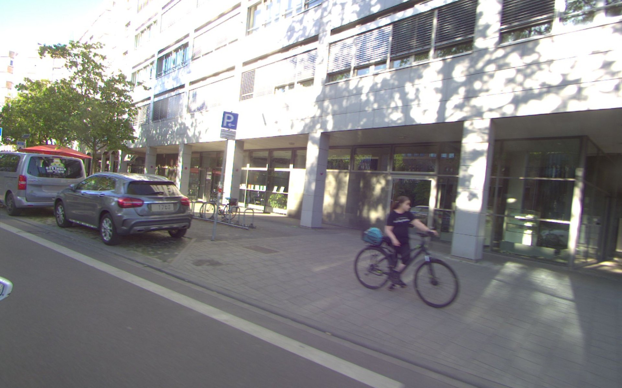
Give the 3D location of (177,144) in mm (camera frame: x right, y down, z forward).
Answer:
(-9031, -3753, 21341)

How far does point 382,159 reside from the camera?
16191 millimetres

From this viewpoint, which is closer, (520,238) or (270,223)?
(520,238)

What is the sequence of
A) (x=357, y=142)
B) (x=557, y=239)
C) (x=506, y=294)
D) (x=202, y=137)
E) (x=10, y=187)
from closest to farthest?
1. (x=506, y=294)
2. (x=10, y=187)
3. (x=357, y=142)
4. (x=557, y=239)
5. (x=202, y=137)

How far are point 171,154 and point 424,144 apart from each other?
909 inches

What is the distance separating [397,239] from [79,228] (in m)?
8.55

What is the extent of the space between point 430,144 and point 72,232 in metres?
11.6

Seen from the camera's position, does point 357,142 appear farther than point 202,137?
No

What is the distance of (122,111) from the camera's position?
66.0 feet

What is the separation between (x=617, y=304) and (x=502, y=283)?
6.22ft

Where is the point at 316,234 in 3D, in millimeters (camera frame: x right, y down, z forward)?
(143, 1094, 11508)

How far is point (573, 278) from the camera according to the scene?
25.8 ft

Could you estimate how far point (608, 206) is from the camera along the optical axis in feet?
42.7

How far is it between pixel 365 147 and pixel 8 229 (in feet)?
39.2

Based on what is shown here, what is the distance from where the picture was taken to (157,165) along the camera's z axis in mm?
30940

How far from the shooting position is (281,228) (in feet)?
40.8

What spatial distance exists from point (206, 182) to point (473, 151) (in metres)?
19.3

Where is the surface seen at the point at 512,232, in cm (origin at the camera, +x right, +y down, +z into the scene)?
(680, 99, 1084)

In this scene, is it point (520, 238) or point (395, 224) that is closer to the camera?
point (395, 224)

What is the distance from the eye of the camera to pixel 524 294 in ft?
19.9

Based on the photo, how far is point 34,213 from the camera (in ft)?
35.5

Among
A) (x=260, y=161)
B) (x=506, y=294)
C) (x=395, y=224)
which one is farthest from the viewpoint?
(x=260, y=161)

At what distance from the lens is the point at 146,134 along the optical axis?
25.4 metres
